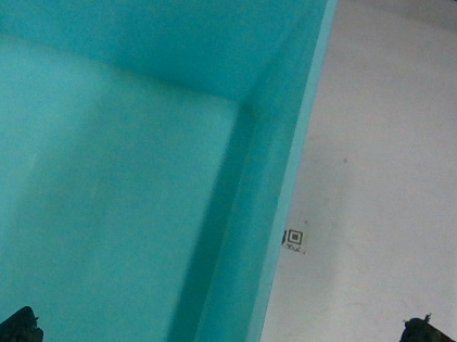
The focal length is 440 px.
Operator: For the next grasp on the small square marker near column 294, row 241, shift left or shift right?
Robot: right
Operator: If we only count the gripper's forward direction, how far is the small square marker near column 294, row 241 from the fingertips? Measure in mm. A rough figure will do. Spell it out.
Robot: one hundred thirty-nine millimetres
